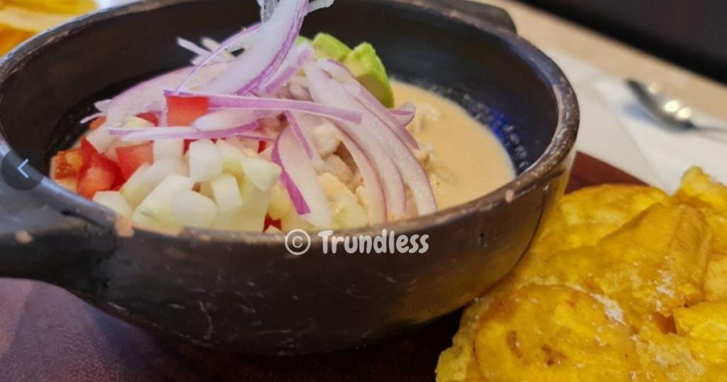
I'm wondering whether the diced white onion at x=193, y=209 is less wide than 0.93 inches. (yes/no)
yes
The diced tomato at x=97, y=175 — depth (inches)?
11.8 inches
Could you check which is nearer to the camera, the green avocado at x=370, y=72 or the diced white onion at x=193, y=209?
the diced white onion
What gripper opening do I need for the diced tomato at x=97, y=175 (inches)?
0.5 inches
Let me know the depth of the yellow chip at x=552, y=338. Use inches.
11.5 inches
What's the camera's distance to the sliced red onion at x=275, y=105 (inches)?
12.1 inches
